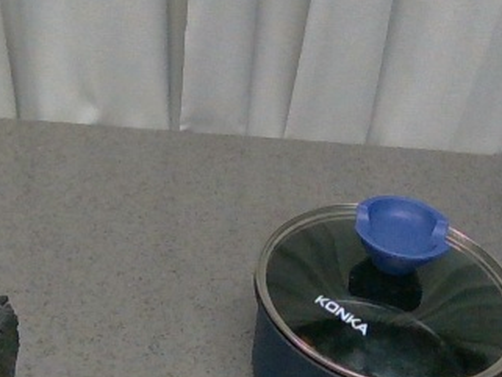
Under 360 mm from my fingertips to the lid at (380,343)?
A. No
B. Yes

B

